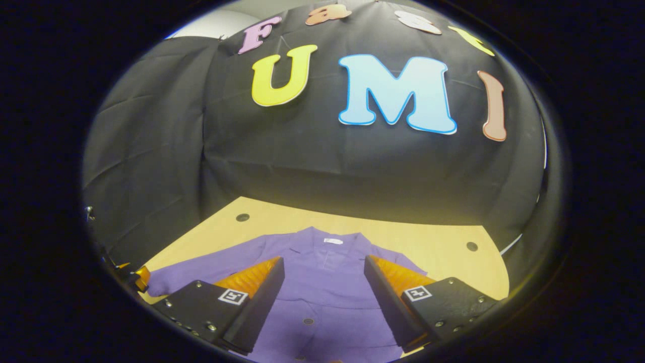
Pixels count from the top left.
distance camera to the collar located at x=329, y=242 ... 435 millimeters
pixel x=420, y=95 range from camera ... 327 millimeters
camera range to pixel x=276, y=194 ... 651 millimeters
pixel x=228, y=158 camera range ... 668 millimeters
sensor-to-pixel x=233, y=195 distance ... 759 millimeters
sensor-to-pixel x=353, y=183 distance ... 526 millimeters
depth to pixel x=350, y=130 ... 459 millimeters
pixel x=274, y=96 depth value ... 486 millimeters
